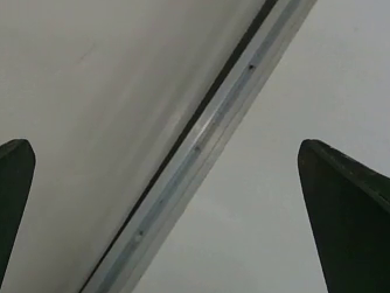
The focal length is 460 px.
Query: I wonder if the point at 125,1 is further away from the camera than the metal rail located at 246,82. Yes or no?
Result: No
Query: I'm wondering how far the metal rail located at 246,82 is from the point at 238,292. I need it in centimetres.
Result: 15 centimetres
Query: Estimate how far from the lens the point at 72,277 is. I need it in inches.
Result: Estimated at 14 inches.
